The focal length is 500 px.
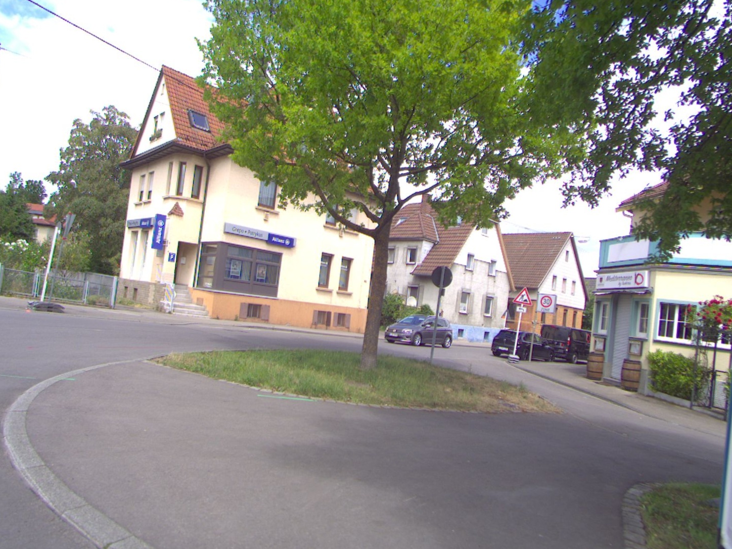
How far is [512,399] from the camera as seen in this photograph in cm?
1114

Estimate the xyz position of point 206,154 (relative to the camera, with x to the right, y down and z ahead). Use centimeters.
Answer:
(-753, -544, 2350)

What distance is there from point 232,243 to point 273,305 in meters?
3.59

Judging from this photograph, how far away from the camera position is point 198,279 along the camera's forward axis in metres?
24.0

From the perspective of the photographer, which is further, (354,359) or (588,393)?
(588,393)

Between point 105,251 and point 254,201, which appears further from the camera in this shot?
point 105,251

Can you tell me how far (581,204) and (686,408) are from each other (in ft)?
33.2

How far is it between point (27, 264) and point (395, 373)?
15161 millimetres

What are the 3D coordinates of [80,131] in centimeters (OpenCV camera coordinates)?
(-2569, -1236, 4450)

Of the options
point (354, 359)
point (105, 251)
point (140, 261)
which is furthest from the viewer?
point (105, 251)

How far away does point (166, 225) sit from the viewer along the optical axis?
2356 cm

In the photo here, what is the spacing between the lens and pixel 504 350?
24.4 meters

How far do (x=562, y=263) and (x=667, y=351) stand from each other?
30705 millimetres

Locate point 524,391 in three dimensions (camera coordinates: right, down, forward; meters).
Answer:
(3.90, 2.76, 12.27)

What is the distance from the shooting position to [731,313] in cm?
1366

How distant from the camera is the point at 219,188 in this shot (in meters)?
23.3

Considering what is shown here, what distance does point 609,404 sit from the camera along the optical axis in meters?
13.8

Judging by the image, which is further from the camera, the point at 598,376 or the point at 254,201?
the point at 254,201

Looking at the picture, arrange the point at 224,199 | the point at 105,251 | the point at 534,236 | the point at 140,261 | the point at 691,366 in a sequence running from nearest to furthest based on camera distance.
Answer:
the point at 691,366
the point at 224,199
the point at 140,261
the point at 105,251
the point at 534,236

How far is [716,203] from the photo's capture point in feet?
21.2

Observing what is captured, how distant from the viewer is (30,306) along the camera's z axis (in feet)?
49.8

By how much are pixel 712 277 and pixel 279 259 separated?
63.6ft

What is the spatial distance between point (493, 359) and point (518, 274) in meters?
23.2
